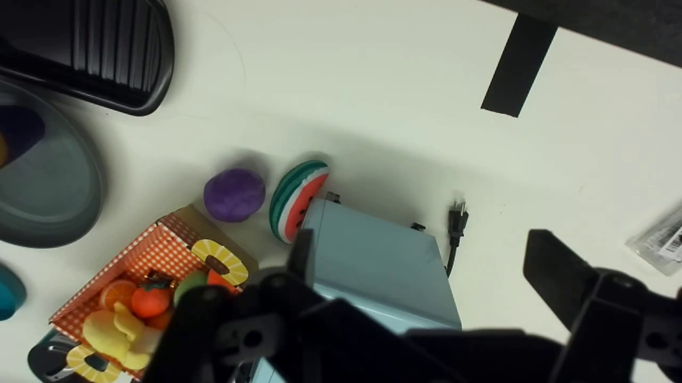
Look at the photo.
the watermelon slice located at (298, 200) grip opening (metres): 0.05
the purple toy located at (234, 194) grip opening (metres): 0.08
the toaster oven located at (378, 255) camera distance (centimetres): 45
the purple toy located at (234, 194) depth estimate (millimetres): 498
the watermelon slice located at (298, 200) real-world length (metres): 0.12
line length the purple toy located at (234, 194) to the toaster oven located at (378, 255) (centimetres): 20
